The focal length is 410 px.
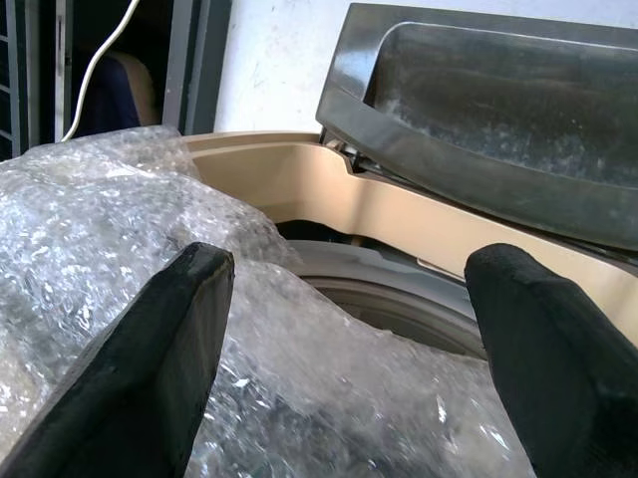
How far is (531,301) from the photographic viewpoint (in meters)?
0.073

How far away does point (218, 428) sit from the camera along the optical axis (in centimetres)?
12.1

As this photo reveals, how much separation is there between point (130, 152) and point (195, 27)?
62.0cm

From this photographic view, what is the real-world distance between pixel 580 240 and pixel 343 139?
0.258m

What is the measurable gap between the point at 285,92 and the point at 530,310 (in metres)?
0.708

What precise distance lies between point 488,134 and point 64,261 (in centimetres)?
38.6

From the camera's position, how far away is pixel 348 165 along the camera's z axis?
0.454 metres

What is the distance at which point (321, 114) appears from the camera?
0.471m

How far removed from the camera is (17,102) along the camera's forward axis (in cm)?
116.0

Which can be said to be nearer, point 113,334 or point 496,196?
point 113,334

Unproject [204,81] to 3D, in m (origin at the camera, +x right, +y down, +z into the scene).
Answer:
(-0.221, -0.293, 0.767)

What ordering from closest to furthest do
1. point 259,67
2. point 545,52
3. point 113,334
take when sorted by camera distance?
point 113,334
point 545,52
point 259,67

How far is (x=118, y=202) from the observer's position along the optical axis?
0.176 m

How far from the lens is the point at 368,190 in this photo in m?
0.451

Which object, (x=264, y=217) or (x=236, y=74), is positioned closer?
(x=264, y=217)

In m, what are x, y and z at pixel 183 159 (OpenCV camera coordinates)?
(-0.088, -0.048, 0.260)

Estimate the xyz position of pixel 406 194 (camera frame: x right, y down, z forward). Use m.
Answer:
(0.092, -0.043, 0.435)

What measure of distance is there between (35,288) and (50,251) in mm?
14

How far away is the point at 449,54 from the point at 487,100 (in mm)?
61

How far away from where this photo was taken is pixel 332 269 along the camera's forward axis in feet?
1.618

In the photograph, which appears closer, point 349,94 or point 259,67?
point 349,94

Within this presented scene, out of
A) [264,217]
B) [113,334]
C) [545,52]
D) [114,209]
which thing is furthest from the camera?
[545,52]

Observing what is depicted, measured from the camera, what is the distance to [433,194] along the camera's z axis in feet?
1.419
